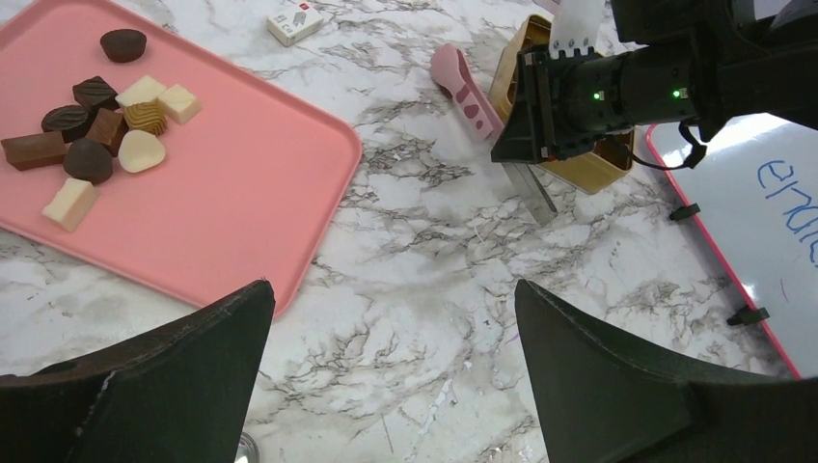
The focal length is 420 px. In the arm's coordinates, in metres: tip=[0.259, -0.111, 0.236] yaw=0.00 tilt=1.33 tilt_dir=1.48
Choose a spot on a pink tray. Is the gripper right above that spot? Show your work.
Pink tray: pixel (211, 222)
Spot straight below the gripper: (308, 370)
Offset right in the picture ~ -0.094 m
Offset up in the picture ~ 0.115 m
Picture right, in the arm's axes = (cos(yaw), sin(yaw)) = (cos(0.00), sin(0.00)) = (1.000, 0.000)
Picture up, in the arm's axes = (-sin(yaw), cos(yaw)) = (0.000, 1.000)
Move = offset right * picture right + offset up * picture up = -0.094 * (1.000, 0.000) + 0.115 * (0.000, 1.000) = (-0.094, 0.115) m
Goal = tip + move = (0.259, -0.111) + (-0.094, 0.115) = (0.165, 0.004) m
Length of the move = sqrt((-0.094)**2 + 0.115**2) = 0.149 m
Lined up (within 0.02 m)? 0.149 >= 0.02, so no
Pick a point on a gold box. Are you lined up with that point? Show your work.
Gold box: pixel (597, 168)
Spot straight below the gripper: (308, 370)
Offset right in the picture ~ 0.303 m
Offset up in the picture ~ 0.235 m
Picture right, in the arm's axes = (cos(yaw), sin(yaw)) = (cos(0.00), sin(0.00)) = (1.000, 0.000)
Picture up, in the arm's axes = (-sin(yaw), cos(yaw)) = (0.000, 1.000)
Move = offset right * picture right + offset up * picture up = 0.303 * (1.000, 0.000) + 0.235 * (0.000, 1.000) = (0.303, 0.235) m
Goal = tip + move = (0.259, -0.111) + (0.303, 0.235) = (0.562, 0.124) m
Length of the move = sqrt(0.303**2 + 0.235**2) = 0.383 m
Lined up (within 0.02 m)? 0.383 >= 0.02, so no
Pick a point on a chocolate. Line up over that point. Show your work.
Chocolate: pixel (123, 42)
Spot straight below the gripper: (308, 370)
Offset right in the picture ~ -0.193 m
Offset up in the picture ~ 0.265 m
Picture right, in the arm's axes = (cos(yaw), sin(yaw)) = (cos(0.00), sin(0.00)) = (1.000, 0.000)
Picture up, in the arm's axes = (-sin(yaw), cos(yaw)) = (0.000, 1.000)
Move = offset right * picture right + offset up * picture up = -0.193 * (1.000, 0.000) + 0.265 * (0.000, 1.000) = (-0.193, 0.265) m
Goal = tip + move = (0.259, -0.111) + (-0.193, 0.265) = (0.066, 0.154) m
Length of the move = sqrt((-0.193)**2 + 0.265**2) = 0.328 m
Lined up to begin with (within 0.02 m)? 0.328 >= 0.02, so no
